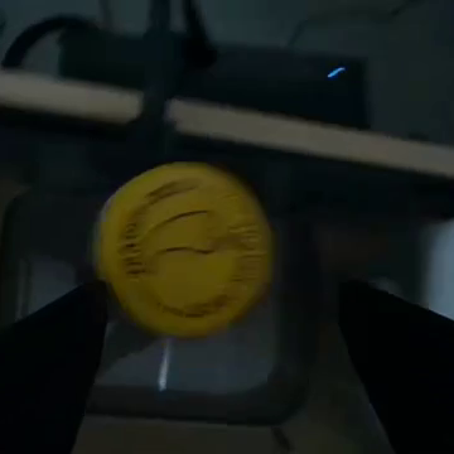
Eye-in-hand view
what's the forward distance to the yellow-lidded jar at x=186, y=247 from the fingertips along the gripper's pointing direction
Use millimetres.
13 millimetres.
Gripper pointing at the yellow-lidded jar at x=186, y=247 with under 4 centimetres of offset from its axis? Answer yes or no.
Yes
